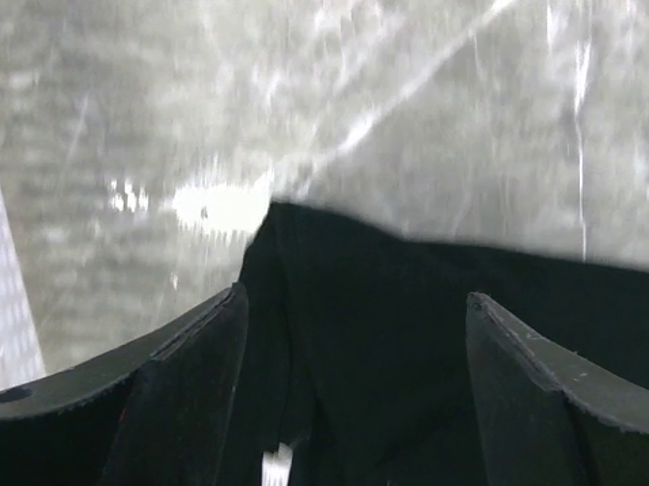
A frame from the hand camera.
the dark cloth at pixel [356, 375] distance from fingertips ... 9 cm
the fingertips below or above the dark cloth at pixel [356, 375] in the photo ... above
